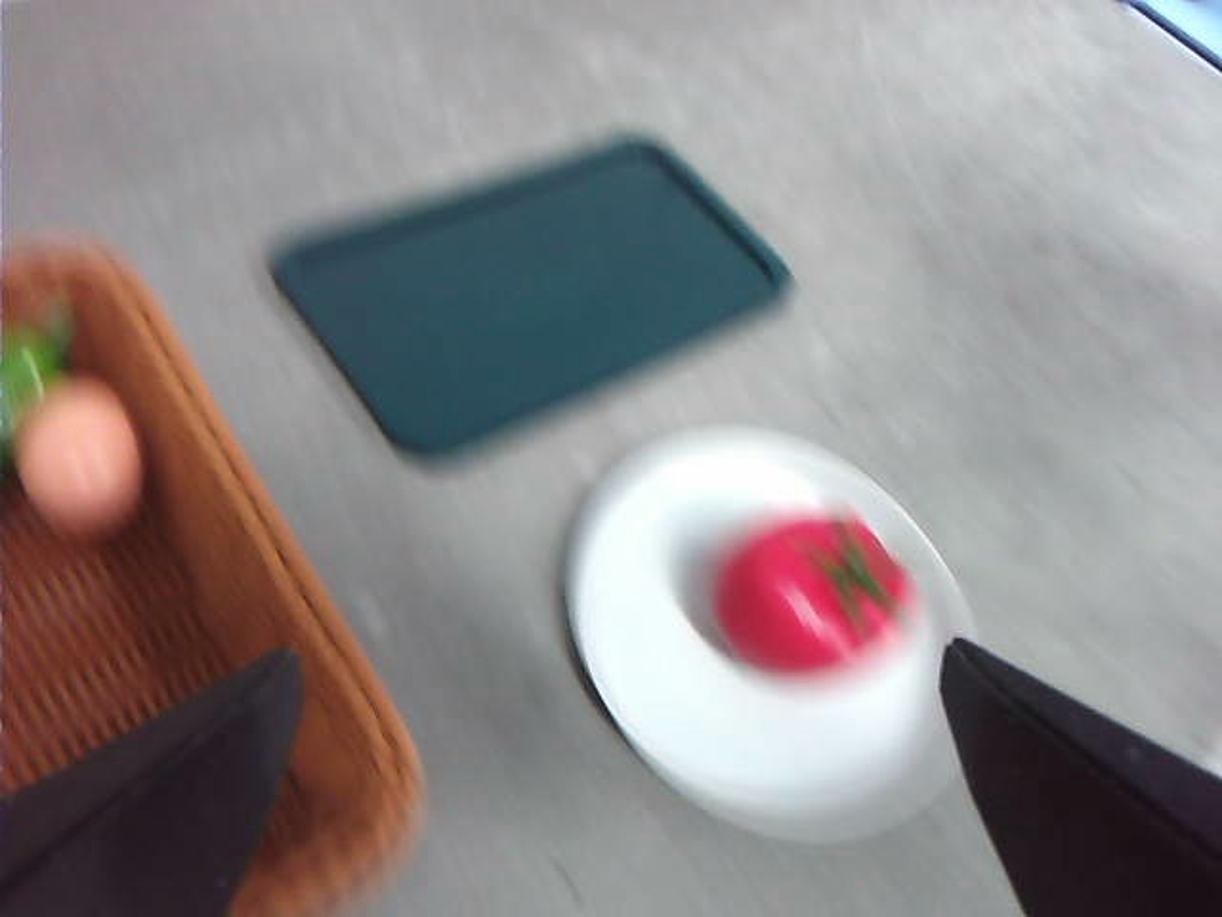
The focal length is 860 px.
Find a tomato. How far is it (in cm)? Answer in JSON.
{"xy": [810, 591], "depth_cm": 35.5}
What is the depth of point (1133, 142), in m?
0.728
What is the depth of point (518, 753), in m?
0.352
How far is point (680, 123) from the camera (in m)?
0.612
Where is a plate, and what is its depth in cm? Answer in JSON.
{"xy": [650, 629], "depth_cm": 39.1}
